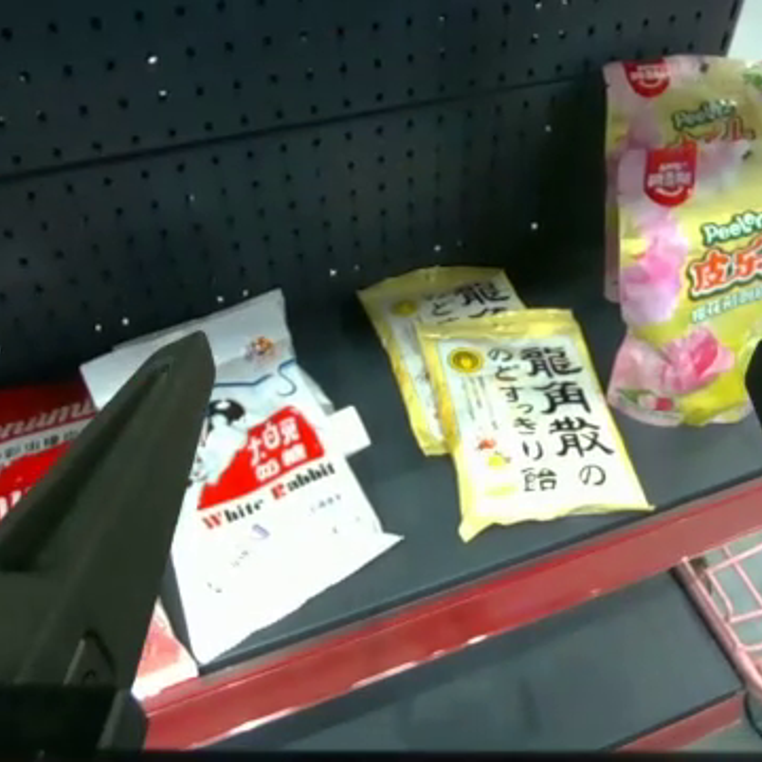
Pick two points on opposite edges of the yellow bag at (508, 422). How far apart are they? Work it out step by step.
True size ~ 12.2 cm
Opposite edges: (446, 436), (605, 402)
Apparent size = sqrt((605 - 446)**2 + (436 - 402)**2) = 163 px
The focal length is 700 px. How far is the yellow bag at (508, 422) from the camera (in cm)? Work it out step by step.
Depth = focal length * true size / apparent size = 700 * 12.2 / 163 = 52.4 cm
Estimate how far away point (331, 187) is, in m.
0.531
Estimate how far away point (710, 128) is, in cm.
54.1
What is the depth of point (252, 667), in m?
0.402
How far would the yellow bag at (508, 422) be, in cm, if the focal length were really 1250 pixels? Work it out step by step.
Depth = focal length * true size / apparent size = 1250 * 12.2 / 163 = 93.6 cm
